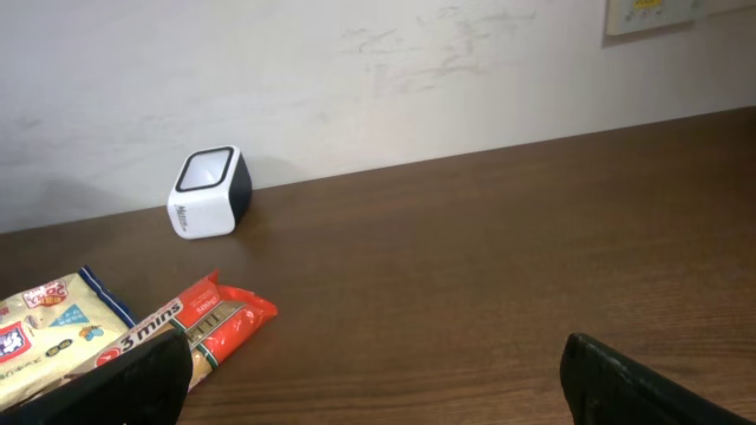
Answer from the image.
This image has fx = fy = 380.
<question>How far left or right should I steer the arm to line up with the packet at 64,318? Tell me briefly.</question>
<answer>From here, 30.1 centimeters left.</answer>
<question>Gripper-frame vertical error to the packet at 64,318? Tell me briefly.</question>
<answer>Move 17.5 centimeters down.</answer>
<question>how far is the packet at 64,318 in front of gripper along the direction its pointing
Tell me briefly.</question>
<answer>I'd say 21.6 centimeters.</answer>
